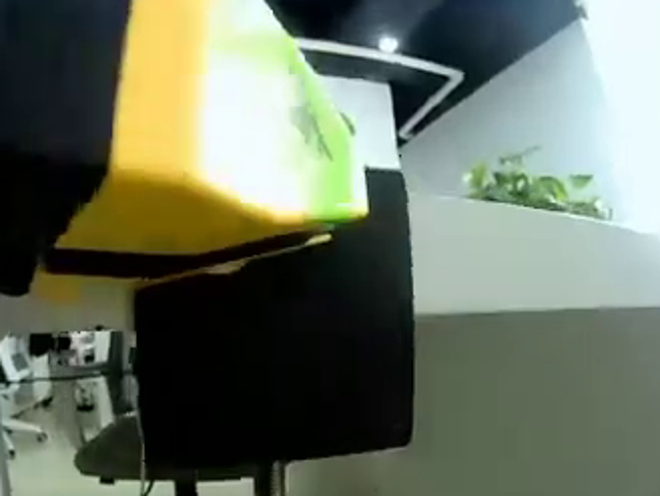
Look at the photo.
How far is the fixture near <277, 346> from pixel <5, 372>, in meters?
2.38 m.

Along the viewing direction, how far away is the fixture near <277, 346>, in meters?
0.06 m.

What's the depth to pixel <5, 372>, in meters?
1.66 m.

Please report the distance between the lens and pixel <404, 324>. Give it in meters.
0.07 m.

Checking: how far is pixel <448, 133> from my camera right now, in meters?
4.01 m.

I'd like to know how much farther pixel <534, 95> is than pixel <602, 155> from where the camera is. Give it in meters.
0.62 m.

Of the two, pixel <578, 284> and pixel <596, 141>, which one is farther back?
Pixel <596, 141>.

